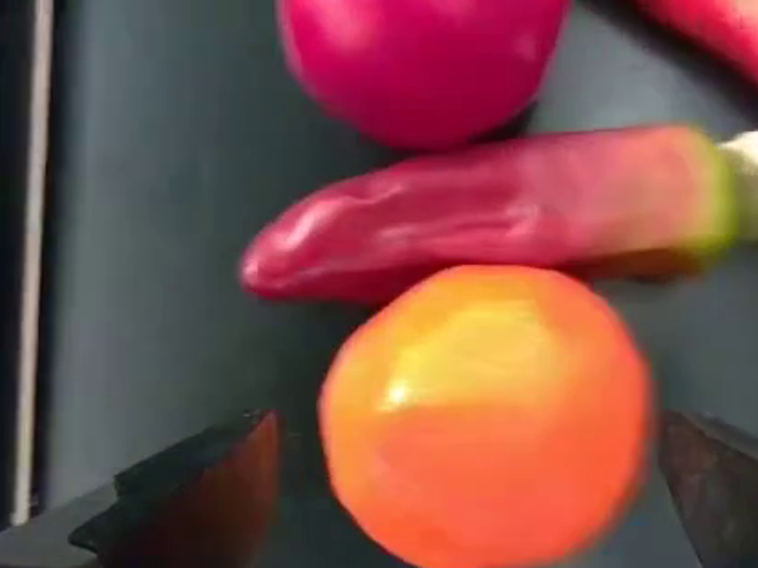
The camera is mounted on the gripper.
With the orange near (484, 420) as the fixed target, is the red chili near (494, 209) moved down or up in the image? down
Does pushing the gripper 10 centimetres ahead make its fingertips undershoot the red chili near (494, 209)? no
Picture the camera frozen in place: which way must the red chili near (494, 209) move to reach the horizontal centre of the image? left
